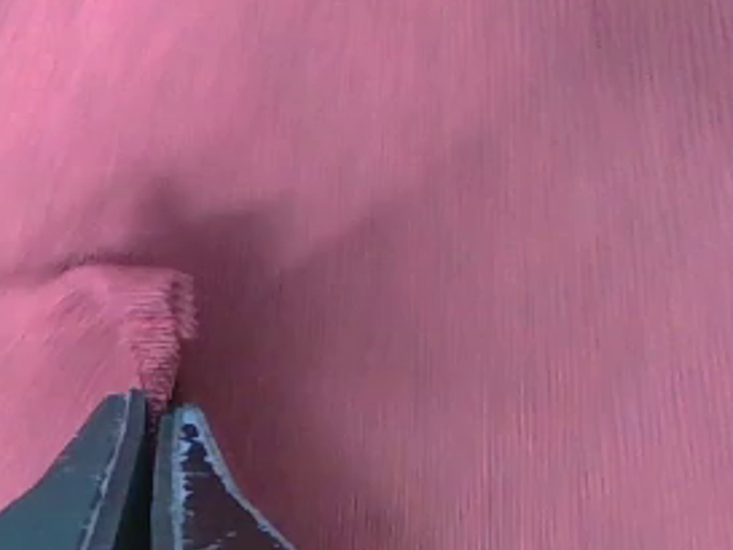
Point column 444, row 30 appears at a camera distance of 5.9 inches.
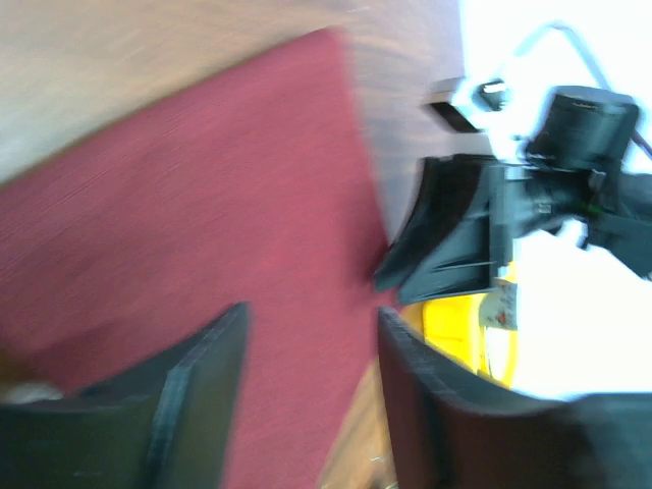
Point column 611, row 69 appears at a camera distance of 24.9 inches.
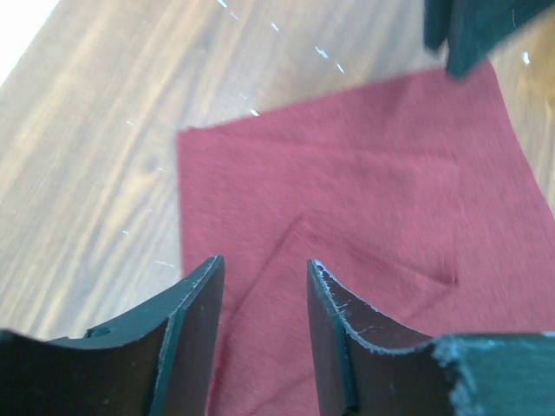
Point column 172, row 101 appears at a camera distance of 11.3 inches.
